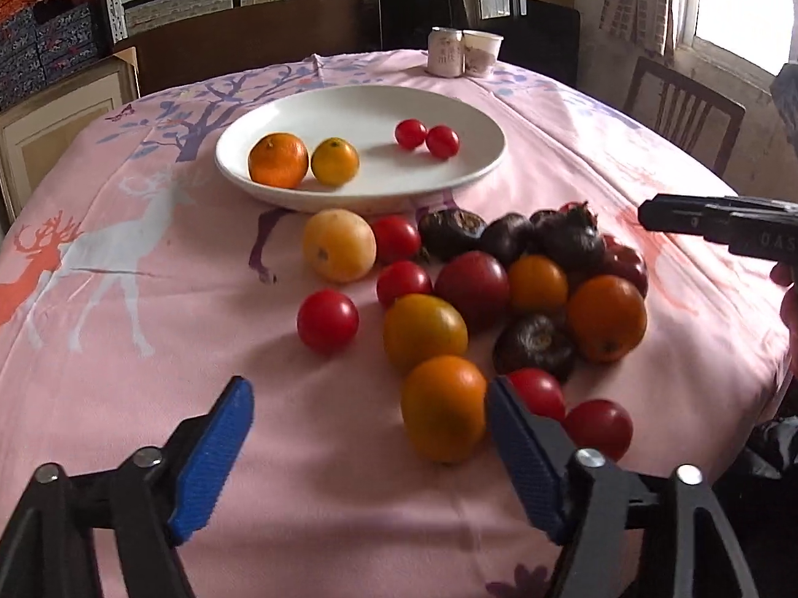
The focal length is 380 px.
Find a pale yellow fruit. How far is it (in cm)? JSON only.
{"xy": [338, 245], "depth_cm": 19.9}
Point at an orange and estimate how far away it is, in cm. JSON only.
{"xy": [444, 408], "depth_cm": 12.5}
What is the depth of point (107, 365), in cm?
16.9
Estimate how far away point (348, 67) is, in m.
0.621
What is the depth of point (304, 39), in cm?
111.3
